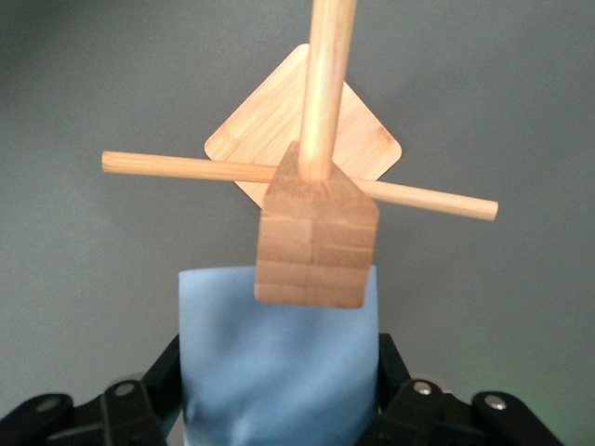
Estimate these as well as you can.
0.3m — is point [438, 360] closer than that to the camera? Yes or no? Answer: No.
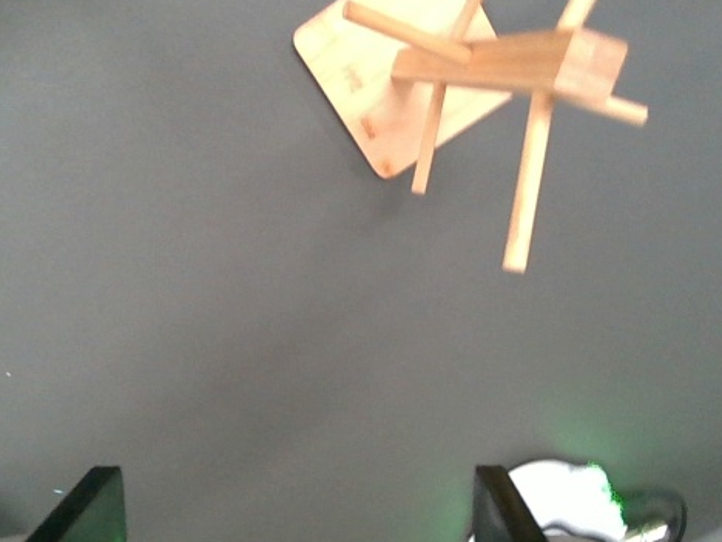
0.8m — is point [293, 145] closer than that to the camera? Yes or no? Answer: Yes.
